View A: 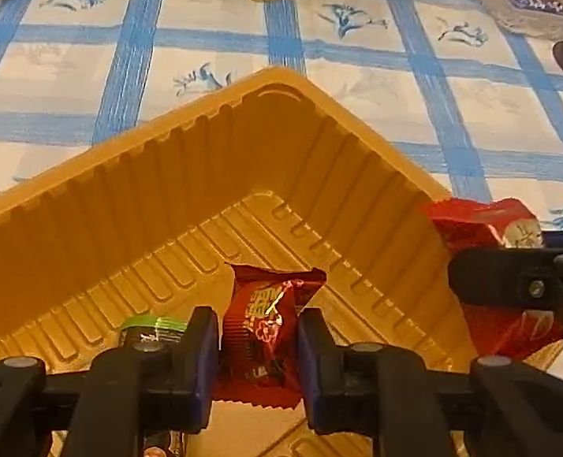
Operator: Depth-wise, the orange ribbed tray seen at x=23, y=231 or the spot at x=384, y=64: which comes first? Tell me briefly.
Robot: Should be the orange ribbed tray seen at x=23, y=231.
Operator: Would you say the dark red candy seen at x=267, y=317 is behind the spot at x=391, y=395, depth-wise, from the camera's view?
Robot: yep
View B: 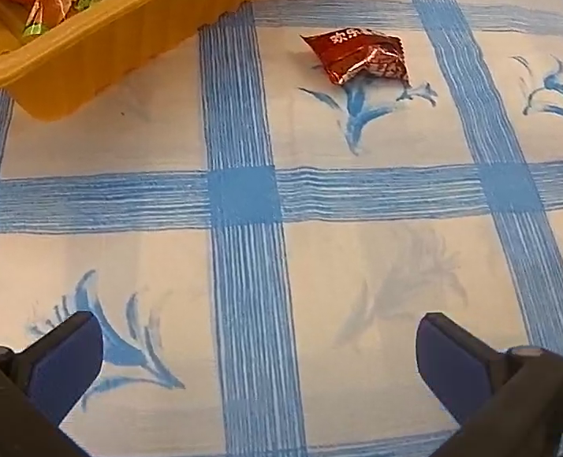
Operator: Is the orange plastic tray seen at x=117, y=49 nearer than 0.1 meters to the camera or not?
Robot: nope
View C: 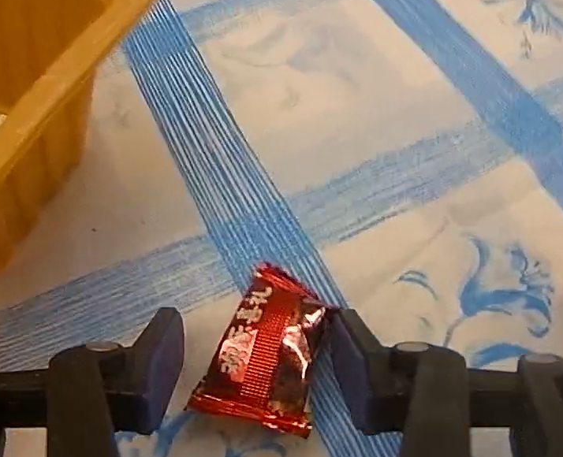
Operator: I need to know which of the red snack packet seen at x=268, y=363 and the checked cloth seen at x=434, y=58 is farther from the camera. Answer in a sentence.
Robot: The more distant is the checked cloth.
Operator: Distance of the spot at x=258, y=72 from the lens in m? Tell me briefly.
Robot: Depth: 0.231 meters.
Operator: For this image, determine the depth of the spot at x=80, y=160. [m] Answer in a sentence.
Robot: I'd say 0.206 meters.
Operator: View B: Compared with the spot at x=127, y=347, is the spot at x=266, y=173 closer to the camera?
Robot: nope
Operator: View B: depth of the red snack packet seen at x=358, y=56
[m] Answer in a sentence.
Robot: It's 0.262 meters away.
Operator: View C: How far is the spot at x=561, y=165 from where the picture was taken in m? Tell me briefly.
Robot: Depth: 0.210 meters.
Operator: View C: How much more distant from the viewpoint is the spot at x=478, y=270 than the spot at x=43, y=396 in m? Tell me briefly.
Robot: About 0.099 meters.
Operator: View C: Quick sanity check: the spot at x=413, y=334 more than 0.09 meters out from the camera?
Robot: yep
